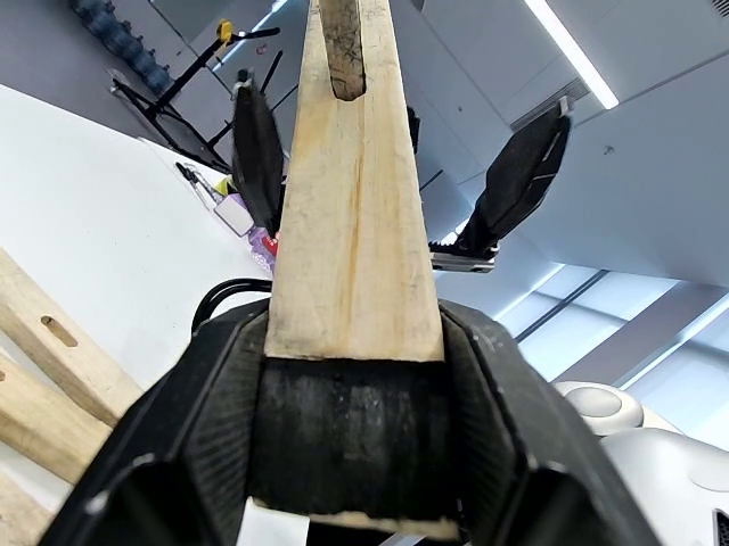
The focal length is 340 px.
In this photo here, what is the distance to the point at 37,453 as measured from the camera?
0.207 m

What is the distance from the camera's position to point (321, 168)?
0.101 m

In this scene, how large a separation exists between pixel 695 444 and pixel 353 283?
0.775 ft

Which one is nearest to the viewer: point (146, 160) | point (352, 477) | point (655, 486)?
point (352, 477)

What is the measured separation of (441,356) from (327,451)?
31 millimetres

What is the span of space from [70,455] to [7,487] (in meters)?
0.042

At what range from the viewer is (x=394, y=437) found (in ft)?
0.231

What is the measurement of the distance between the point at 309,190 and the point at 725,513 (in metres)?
0.224

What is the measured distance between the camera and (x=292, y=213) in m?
0.094

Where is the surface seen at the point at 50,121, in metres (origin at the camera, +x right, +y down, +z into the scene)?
(-0.482, -0.261, 0.523)

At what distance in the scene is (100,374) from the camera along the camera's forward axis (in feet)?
0.894

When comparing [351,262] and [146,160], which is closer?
[351,262]

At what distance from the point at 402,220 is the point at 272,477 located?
66 mm

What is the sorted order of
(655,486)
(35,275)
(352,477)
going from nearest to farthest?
(352,477)
(655,486)
(35,275)

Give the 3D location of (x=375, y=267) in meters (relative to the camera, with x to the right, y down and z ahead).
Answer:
(0.003, -0.006, 0.083)

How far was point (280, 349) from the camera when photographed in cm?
7.6

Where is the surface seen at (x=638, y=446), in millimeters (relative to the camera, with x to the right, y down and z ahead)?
(155, 88, 195)

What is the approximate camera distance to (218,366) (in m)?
0.060

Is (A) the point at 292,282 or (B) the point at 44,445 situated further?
(B) the point at 44,445

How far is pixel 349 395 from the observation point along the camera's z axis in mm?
73

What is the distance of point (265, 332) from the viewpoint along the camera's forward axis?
0.078 metres
